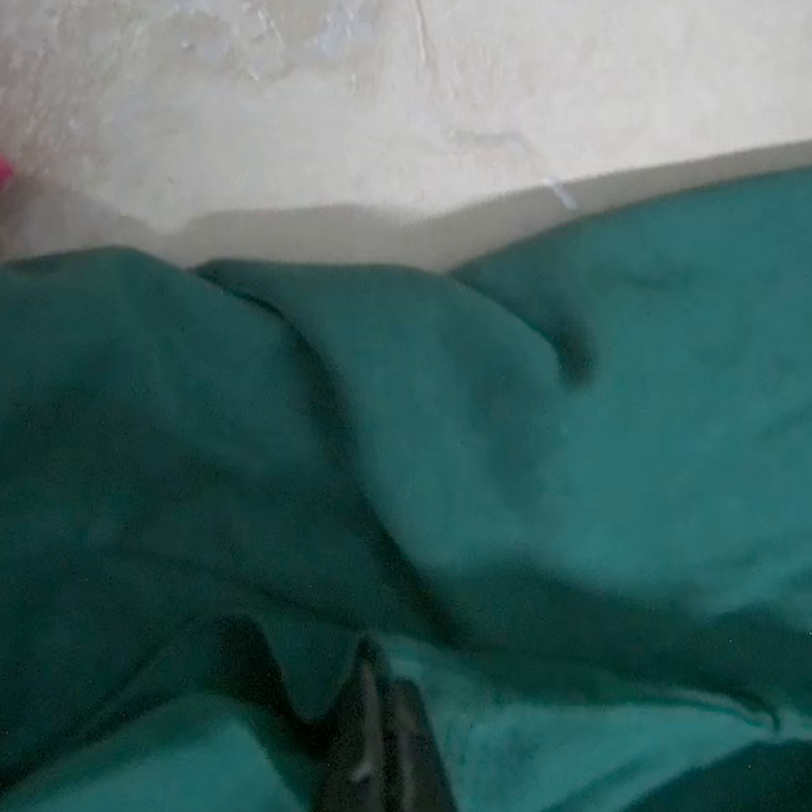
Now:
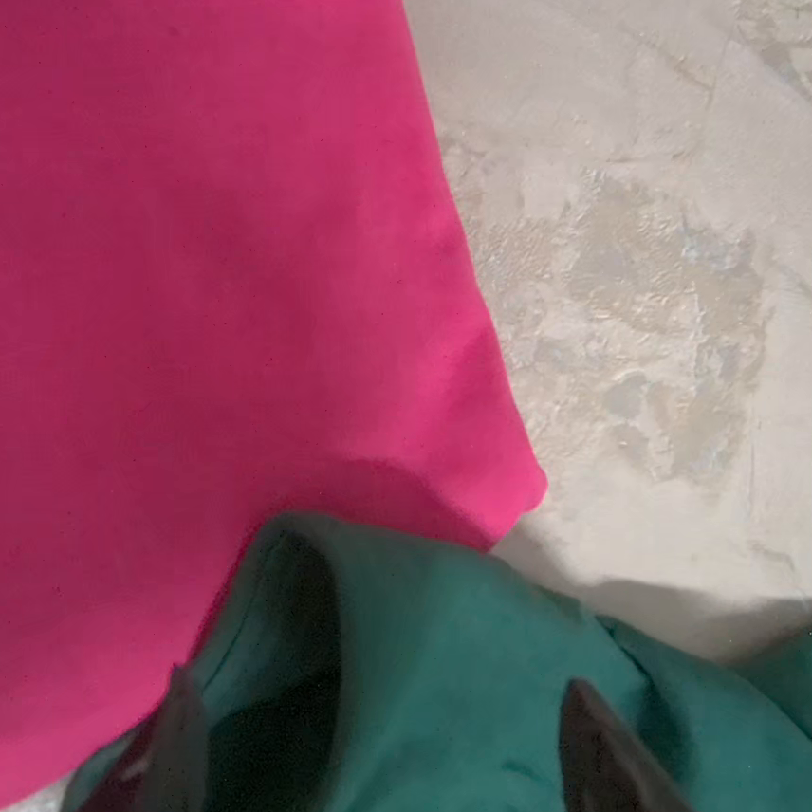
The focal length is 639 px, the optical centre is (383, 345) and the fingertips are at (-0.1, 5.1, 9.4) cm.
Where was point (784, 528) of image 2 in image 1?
[500, 94]
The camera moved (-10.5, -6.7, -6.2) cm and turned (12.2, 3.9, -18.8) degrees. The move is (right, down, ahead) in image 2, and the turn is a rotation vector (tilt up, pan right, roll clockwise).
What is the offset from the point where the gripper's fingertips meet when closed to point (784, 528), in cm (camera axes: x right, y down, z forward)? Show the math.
Same point in image 1: (500, 94)
Lens distortion: small
Corrected for the turn = (500, 94) rotated by (-12.2, -3.9, 18.8) degrees = (500, 281)
Parallax in x = 500 - 784 = -284 px
Pixels from centre = 500 - 383 = 117 px
Depth = (focal length · move right - pixels from centre · move ahead) / parallax = (639 · (-10.5) - 117 · (-6.2)) / (-284) = (-6709.5 - (-725.4)) / (-284) = -5984.1 / (-284) = 21.1 cm
Right of the camera ≈ 13.4 cm
Down from the camera ≈ 5.7 cm
From the fingertips = (right, down, depth) - fingertips = (13.4, 5.7, 21.1) - (-0.1, 5.1, 9.4) = (13.5, 0.6, 11.7) cm
If I closed now, would that point be between the fingertips? no
